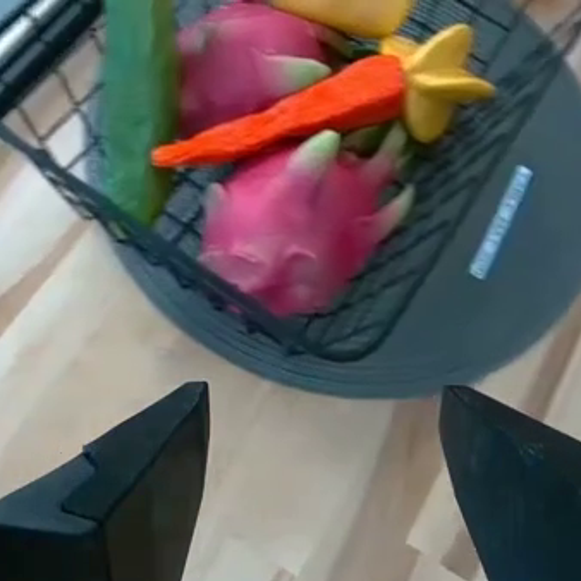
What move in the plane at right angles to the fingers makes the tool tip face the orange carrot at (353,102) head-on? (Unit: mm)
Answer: That's 26 millimetres right and 61 millimetres up.
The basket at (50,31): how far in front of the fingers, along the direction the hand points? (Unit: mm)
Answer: Estimated 337 millimetres.
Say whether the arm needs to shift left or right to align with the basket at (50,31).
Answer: Left, I think.
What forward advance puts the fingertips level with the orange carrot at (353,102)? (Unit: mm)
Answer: 231 millimetres.
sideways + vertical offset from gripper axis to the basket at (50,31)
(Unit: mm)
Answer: It's 177 millimetres left and 110 millimetres up.
